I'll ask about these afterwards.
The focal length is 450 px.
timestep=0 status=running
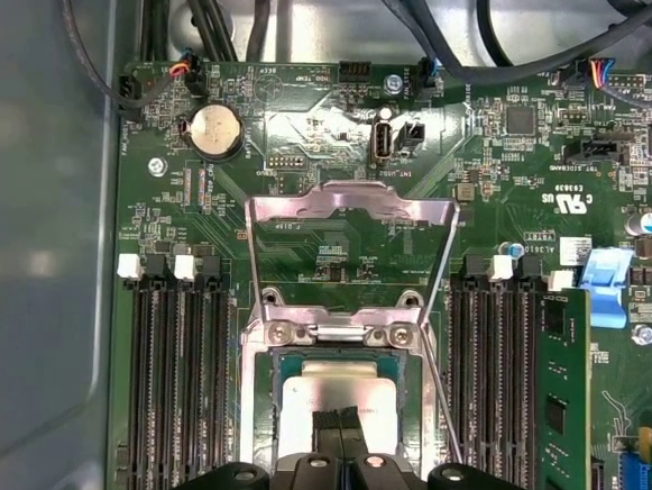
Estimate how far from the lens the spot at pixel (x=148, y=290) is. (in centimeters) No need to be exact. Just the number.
17
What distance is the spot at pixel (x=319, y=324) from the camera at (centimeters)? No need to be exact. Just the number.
17
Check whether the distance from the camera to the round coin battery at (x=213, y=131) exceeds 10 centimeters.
yes
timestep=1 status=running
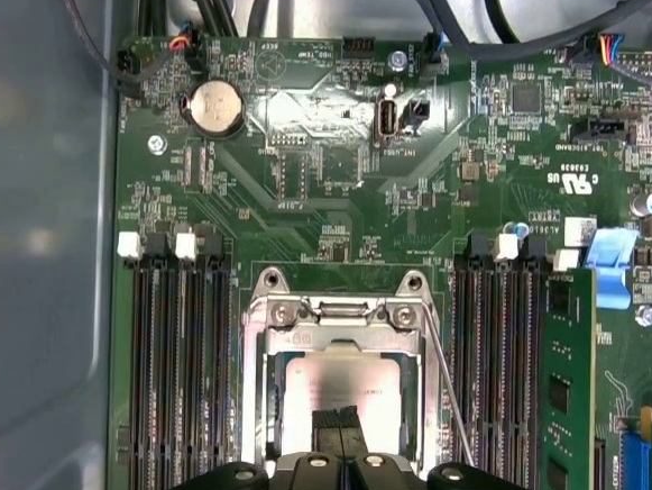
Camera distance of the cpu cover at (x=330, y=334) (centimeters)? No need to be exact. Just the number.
17
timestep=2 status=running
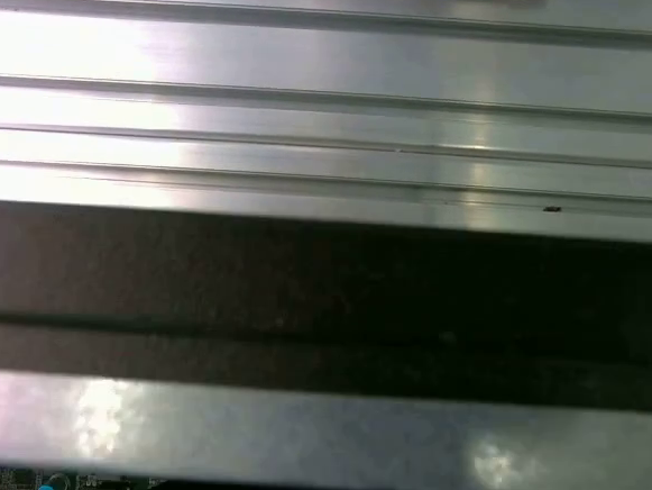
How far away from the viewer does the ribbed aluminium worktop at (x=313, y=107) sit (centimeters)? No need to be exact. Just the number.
21
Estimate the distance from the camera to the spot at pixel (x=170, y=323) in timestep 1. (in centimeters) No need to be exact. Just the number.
17
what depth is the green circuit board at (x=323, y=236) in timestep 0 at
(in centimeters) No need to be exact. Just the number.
18
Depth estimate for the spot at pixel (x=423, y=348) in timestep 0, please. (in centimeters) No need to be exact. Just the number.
17
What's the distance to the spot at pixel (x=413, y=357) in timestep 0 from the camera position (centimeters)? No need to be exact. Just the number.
17
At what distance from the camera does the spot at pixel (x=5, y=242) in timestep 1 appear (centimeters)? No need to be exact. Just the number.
11
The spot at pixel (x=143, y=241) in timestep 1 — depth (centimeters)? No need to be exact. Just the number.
17
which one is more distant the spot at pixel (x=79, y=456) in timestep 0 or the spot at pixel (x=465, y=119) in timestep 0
spot at pixel (x=465, y=119) in timestep 0
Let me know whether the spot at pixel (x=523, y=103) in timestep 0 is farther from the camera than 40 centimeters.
no
